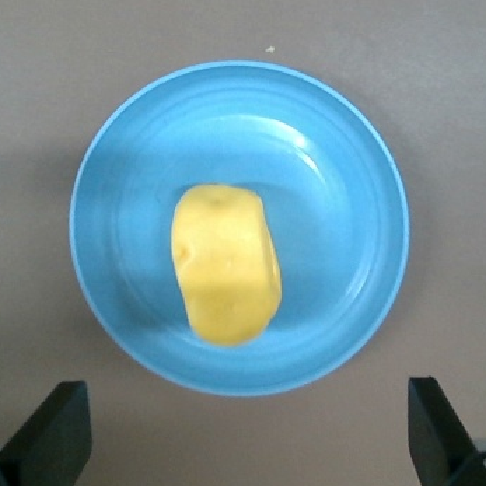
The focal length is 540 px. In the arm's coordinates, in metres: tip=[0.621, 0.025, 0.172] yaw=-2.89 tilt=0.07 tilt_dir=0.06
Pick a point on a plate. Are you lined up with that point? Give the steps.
Plate: at (367, 177)
Going straight down, the gripper lands at: (280, 272)
Error right in the image ≈ 0.050 m
Error up in the image ≈ 0.052 m
Image right, in the arm's axes = (cos(yaw), sin(yaw)) = (cos(-2.89), sin(-2.89)) = (-0.969, -0.249)
Image up, in the arm's axes = (-sin(yaw), cos(yaw)) = (0.249, -0.969)
Move = error right × image right + error up × image up = 0.050 × (-0.969, -0.249) + 0.052 × (0.249, -0.969) = (-0.036, -0.063) m
Goal = tip + move = (0.621, 0.025) + (-0.036, -0.063) = (0.585, -0.038) m
Length of the move = √((-0.036)² + (-0.063)²) = 0.073 m
Lined up (within 0.02 m)? 0.073 ≥ 0.02, so no
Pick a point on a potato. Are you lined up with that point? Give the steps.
Potato: at (226, 265)
Going straight down, the gripper lands at: (280, 272)
Error right in the image ≈ -0.028 m
Error up in the image ≈ 0.009 m
Image right, in the arm's axes = (cos(yaw), sin(yaw)) = (cos(-2.89), sin(-2.89)) = (-0.969, -0.249)
Image up, in the arm's axes = (-sin(yaw), cos(yaw)) = (0.249, -0.969)
Move = error right × image right + error up × image up = -0.028 × (-0.969, -0.249) + 0.009 × (0.249, -0.969) = (0.029, -0.002) m
Goal = tip + move = (0.621, 0.025) + (0.029, -0.002) = (0.650, 0.023) m
Length of the move = √(0.029² + (-0.002)²) = 0.029 m
Lined up (within 0.02 m)? 0.029 ≥ 0.02, so no
